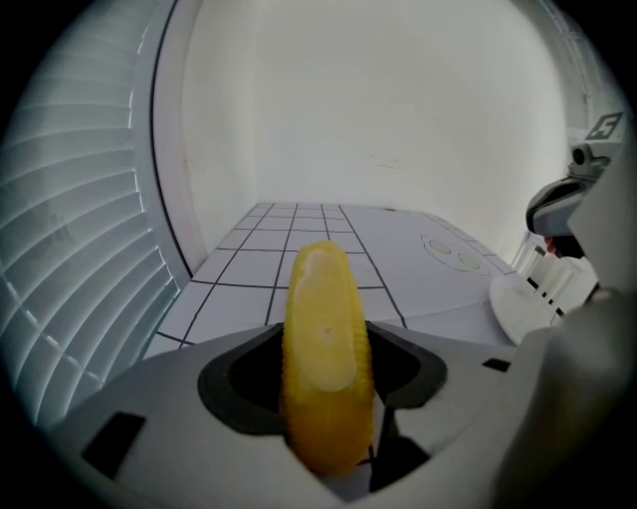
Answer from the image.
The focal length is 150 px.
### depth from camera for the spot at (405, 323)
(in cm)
11.5cm

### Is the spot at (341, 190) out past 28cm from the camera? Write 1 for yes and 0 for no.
1

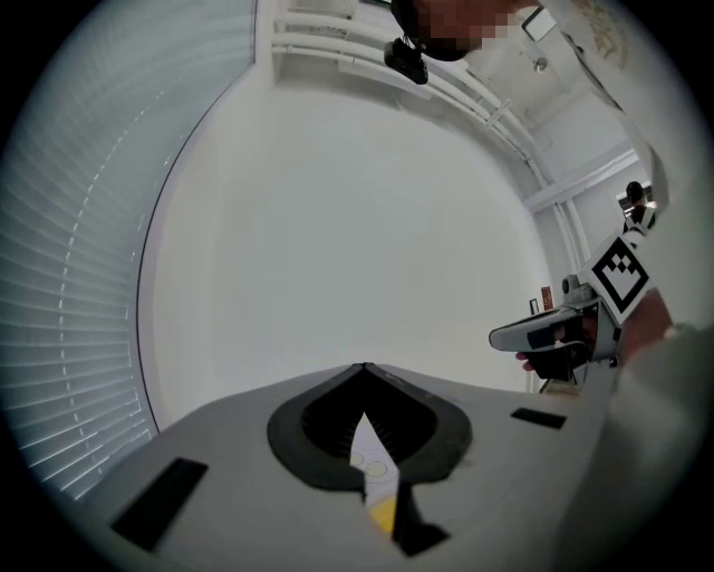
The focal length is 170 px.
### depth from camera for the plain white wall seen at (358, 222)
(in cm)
65.6cm

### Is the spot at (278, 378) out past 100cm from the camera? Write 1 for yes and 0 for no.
0

